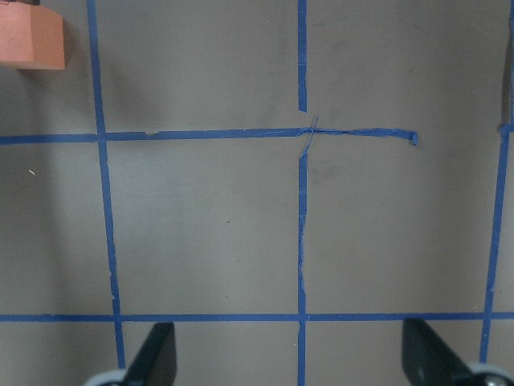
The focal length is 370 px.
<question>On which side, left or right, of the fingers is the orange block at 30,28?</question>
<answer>Left.</answer>
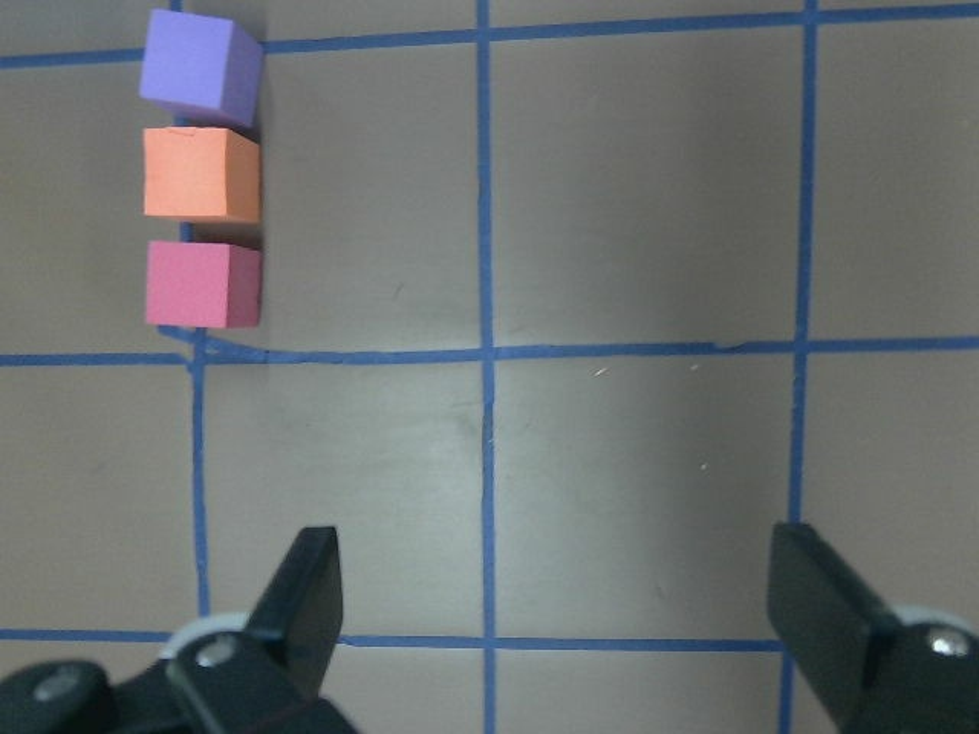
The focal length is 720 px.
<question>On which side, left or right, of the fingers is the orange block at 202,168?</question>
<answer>Left.</answer>
